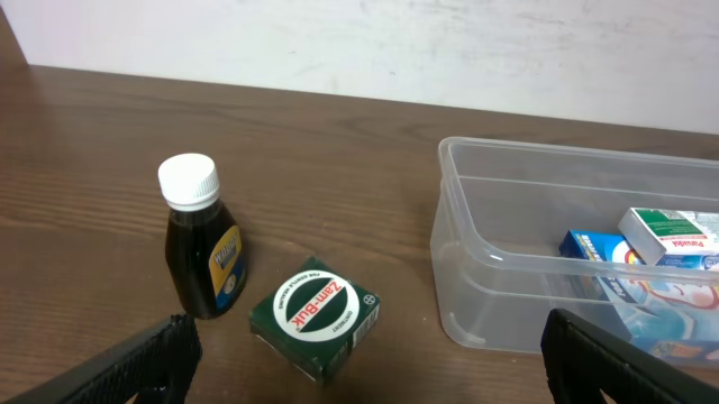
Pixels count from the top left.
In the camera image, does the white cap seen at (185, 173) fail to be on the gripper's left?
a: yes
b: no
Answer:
b
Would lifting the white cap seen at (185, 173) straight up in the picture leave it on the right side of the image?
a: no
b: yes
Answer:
a
